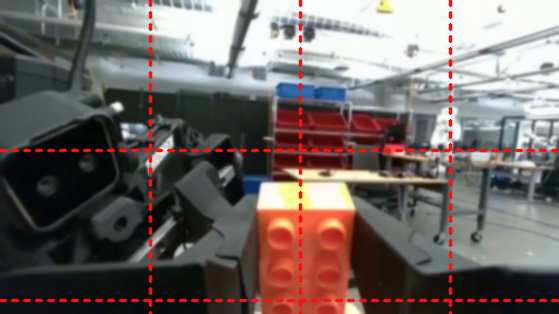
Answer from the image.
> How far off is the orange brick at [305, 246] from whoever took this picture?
0.3 feet
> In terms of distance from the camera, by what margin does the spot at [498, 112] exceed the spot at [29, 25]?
4.9 feet
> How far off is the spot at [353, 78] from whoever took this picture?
16.7 feet
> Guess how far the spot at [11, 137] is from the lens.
0.4 feet
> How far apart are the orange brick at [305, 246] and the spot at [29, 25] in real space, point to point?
17.1 feet
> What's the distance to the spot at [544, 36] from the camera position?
11.9 feet
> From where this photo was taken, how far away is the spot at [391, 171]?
11.8 feet
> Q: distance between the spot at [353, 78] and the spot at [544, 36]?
8.4 feet
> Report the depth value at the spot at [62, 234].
0.4 feet
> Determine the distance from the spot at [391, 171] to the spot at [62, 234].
12.4 feet
